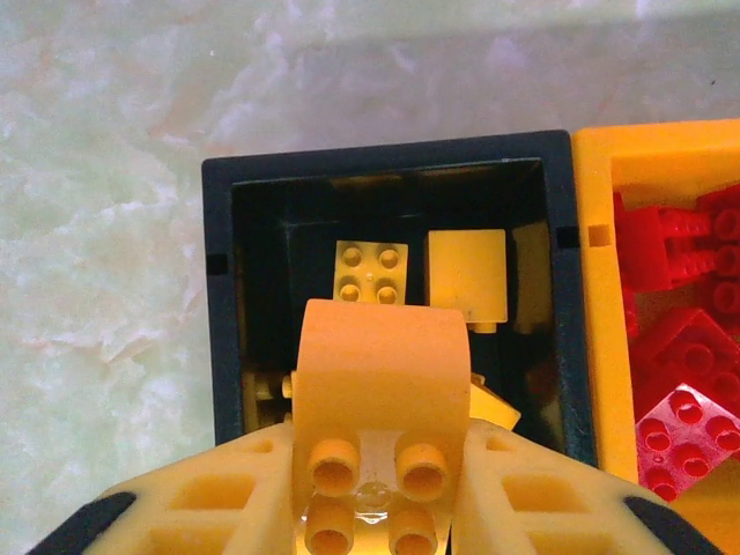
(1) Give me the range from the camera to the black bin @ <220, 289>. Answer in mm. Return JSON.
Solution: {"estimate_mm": 146}
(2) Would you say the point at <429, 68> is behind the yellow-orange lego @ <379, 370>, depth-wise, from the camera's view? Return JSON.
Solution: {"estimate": true}
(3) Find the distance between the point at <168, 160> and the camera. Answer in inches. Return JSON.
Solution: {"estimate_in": 9.0}
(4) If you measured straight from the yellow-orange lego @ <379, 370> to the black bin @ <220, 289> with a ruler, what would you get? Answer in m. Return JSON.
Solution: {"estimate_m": 0.084}
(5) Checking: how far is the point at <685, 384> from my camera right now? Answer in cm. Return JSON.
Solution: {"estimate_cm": 17.1}
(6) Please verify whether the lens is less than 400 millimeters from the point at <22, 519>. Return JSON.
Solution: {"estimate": true}
